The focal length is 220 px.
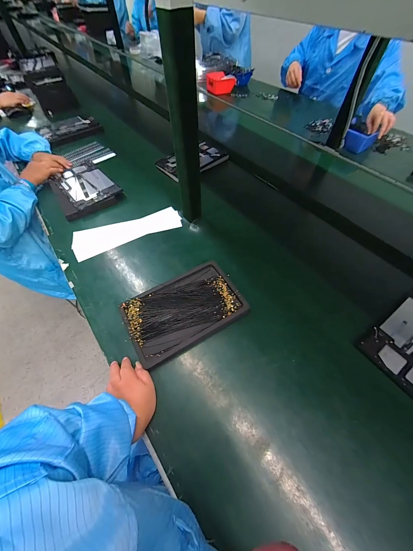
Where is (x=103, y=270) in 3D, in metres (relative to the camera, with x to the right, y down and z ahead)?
(-0.262, -0.011, 0.545)

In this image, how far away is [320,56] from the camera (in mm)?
1136

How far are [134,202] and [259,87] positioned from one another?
1.293m

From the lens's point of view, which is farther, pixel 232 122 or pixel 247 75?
pixel 232 122

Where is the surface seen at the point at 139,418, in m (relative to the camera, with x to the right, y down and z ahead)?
(-0.106, 0.226, 0.339)

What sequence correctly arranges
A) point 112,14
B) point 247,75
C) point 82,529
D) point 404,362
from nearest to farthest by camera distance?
point 82,529
point 404,362
point 247,75
point 112,14

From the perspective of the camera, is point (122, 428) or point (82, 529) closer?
point (82, 529)

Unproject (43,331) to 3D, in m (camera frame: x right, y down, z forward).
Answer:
(-0.938, 0.321, 1.227)

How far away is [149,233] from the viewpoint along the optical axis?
62.0 centimetres

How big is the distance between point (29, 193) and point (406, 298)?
1071 millimetres

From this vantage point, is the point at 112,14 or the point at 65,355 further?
the point at 112,14

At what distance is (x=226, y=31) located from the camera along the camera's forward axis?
1282 millimetres

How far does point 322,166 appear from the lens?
3.188ft

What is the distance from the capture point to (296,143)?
5.242ft

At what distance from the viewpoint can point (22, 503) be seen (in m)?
0.149

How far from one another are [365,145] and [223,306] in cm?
100.0

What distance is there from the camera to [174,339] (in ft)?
1.428

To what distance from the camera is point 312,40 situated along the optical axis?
1.137 m

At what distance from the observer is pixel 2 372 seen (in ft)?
3.641

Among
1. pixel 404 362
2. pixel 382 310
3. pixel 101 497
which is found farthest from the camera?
pixel 382 310

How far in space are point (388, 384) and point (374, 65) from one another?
89.8 cm

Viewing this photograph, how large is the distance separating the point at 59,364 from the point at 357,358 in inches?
52.28

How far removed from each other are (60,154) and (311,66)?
1.384 meters
